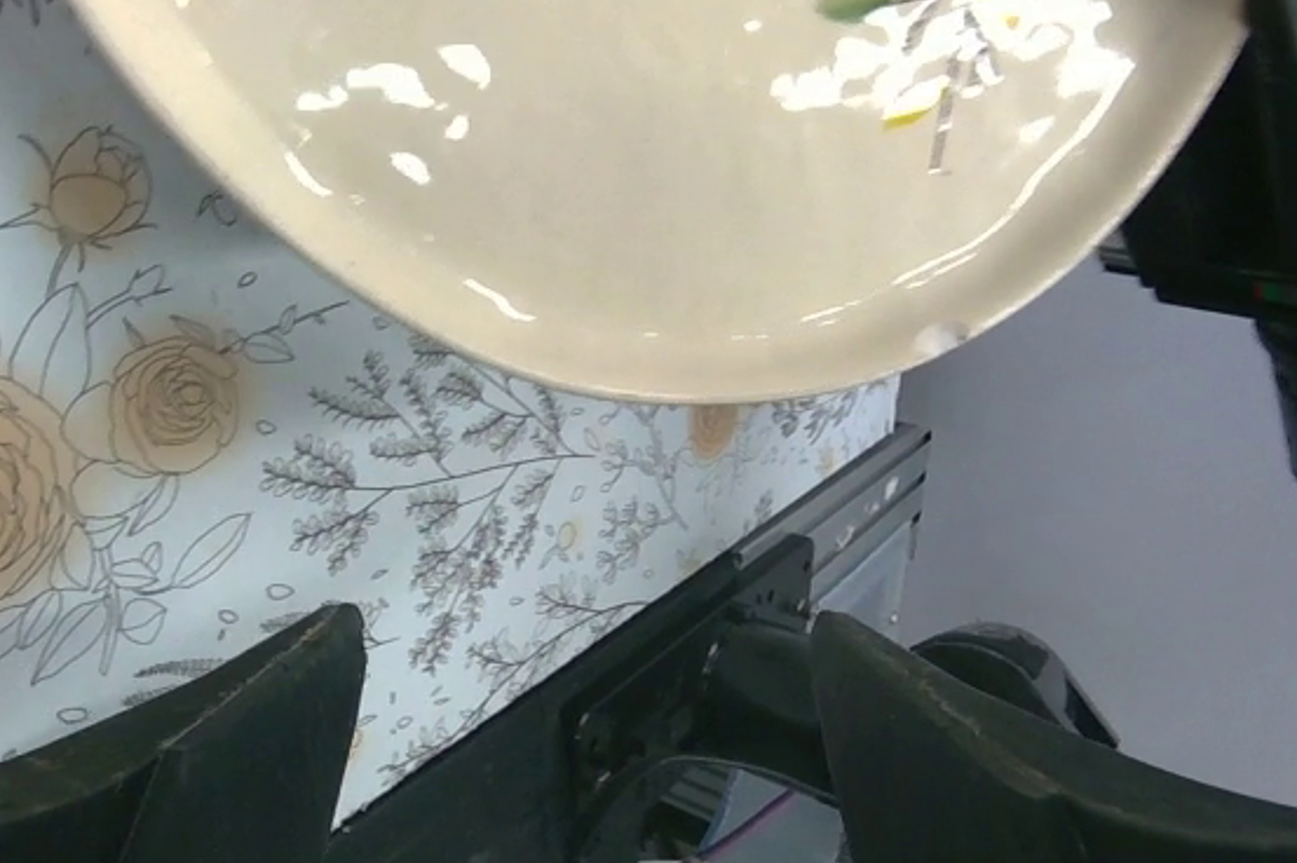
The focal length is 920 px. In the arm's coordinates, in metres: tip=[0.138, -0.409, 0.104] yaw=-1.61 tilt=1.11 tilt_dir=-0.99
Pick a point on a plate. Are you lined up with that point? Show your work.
Plate: pixel (730, 174)
Where the gripper would land if lowered vertically: (245, 538)
Gap right in the image ~ 0.034 m
Gap up in the image ~ 0.071 m
Image right, in the arm's axes = (cos(yaw), sin(yaw)) = (cos(-1.61), sin(-1.61)) = (-0.039, -0.999)
Image up, in the arm's axes = (-sin(yaw), cos(yaw)) = (0.999, -0.039)
Move = gap right * image right + gap up * image up = 0.034 * (-0.039, -0.999) + 0.071 * (0.999, -0.039) = (0.070, -0.037) m
New position = tip + move = (0.138, -0.409) + (0.070, -0.037) = (0.208, -0.446) m
Distance to move = sqrt(0.070**2 + (-0.037)**2) = 0.079 m
Lined up (within 0.02 m)? 0.079 >= 0.02, so no
